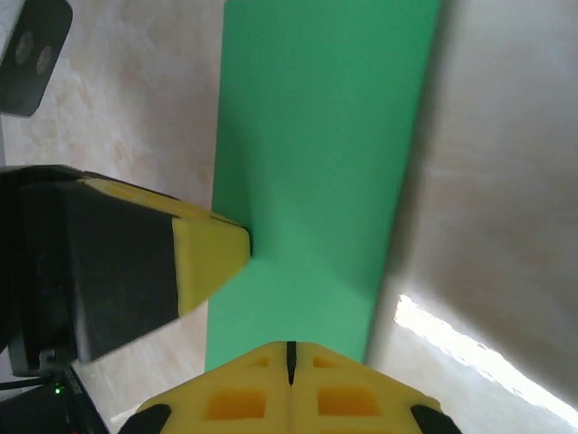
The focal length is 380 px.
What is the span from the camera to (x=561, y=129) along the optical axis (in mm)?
80

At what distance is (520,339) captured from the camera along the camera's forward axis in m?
0.09

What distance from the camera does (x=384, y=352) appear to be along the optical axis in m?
0.12

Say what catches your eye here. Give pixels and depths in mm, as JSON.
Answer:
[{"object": "sheet", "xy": [320, 147], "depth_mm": 127}]

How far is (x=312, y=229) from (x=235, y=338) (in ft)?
0.25

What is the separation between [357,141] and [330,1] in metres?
0.04

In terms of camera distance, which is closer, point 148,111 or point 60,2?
point 60,2

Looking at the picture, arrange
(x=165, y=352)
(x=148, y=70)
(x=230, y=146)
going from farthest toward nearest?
(x=165, y=352)
(x=148, y=70)
(x=230, y=146)

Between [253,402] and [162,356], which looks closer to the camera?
[253,402]

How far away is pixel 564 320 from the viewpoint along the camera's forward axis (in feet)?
0.28

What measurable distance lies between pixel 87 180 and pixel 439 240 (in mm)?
118

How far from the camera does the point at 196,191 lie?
18.4 centimetres

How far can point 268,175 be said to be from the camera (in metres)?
0.15

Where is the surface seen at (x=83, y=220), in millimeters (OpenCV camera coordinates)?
(-62, 1, 115)

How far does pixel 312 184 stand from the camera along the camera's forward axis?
13.2 cm

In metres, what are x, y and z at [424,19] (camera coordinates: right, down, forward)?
(0.035, -0.051, 0.097)

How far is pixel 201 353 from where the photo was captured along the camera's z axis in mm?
204

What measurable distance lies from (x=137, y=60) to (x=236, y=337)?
6.16 inches
